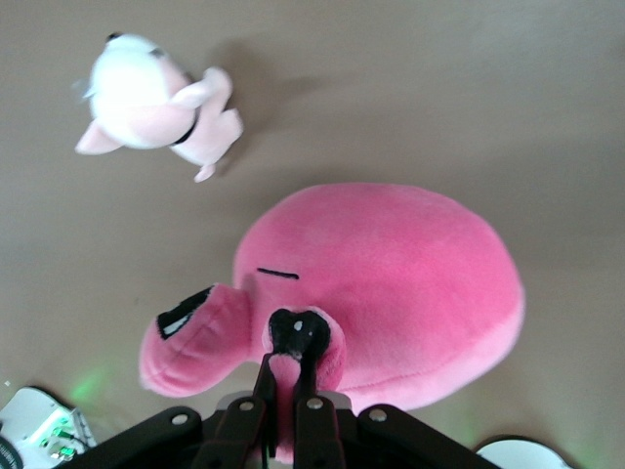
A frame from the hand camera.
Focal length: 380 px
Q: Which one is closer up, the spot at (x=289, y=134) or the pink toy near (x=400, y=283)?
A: Looks like the pink toy near (x=400, y=283).
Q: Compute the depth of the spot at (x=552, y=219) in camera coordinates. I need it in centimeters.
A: Roughly 47.3 centimeters.
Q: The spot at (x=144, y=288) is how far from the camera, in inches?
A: It's roughly 27.2 inches from the lens.
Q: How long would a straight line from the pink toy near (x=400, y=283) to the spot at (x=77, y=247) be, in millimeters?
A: 689 millimeters
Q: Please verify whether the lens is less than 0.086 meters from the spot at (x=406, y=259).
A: No.
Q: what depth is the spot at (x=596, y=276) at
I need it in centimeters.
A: 48.7 centimeters or so.
